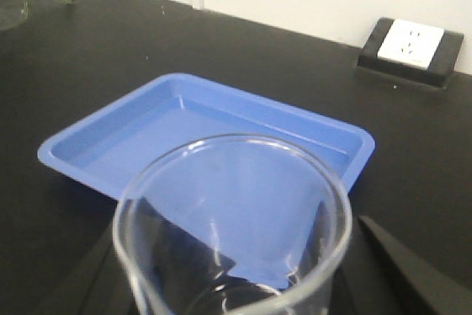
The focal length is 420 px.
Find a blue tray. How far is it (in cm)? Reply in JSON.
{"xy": [179, 109], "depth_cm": 60.7}
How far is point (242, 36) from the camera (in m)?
0.857
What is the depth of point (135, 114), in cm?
57.9
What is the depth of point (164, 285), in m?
0.113
